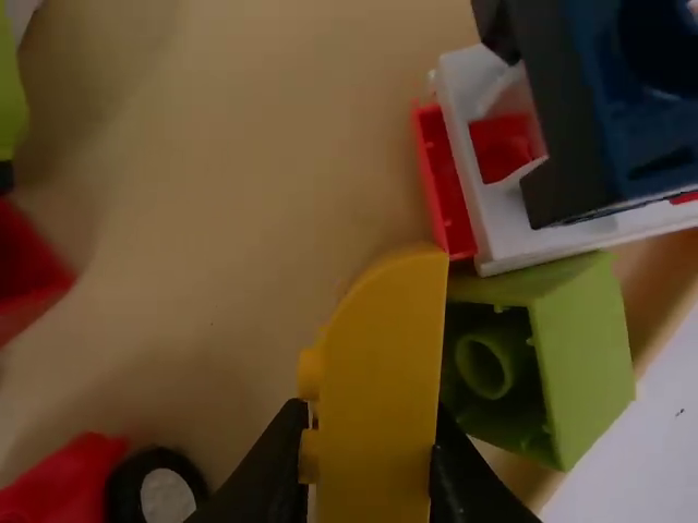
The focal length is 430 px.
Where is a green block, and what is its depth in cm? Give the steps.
Location: (537, 378)
Edge pixels: (520, 270), (548, 465)
Apparent size = sqrt((548 - 520)^2 + (465 - 270)^2) = 197 px
True size ≈ 3.5 cm
Depth = focal length * true size / apparent size = 430 * 3.5 / 197 = 7.6 cm
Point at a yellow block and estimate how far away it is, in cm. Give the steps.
Location: (372, 371)
Edge pixels: (299, 379), (437, 389)
Apparent size = sqrt((437 - 299)^2 + (389 - 379)^2) = 138 px
True size ≈ 2.3 cm
Depth = focal length * true size / apparent size = 430 * 2.3 / 138 = 7.2 cm
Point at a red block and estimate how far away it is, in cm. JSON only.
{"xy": [35, 280], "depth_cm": 9.5}
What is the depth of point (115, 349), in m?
0.105
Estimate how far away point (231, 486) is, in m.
0.058
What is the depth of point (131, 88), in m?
0.098
